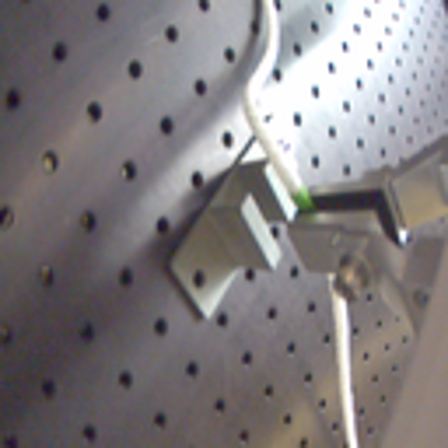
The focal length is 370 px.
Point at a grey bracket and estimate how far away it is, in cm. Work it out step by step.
Location: (232, 232)
Edge pixels: (203, 218), (275, 267)
Size in the image = √((275 - 203)² + (267 - 218)²) = 87 px
Real size ≈ 3.9 cm
Distance from the camera = focal length · real size / size in the image = 370 · 3.9 / 87 = 16.6 cm
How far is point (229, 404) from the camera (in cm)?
18.8
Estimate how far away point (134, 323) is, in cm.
15.7
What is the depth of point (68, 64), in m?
0.137
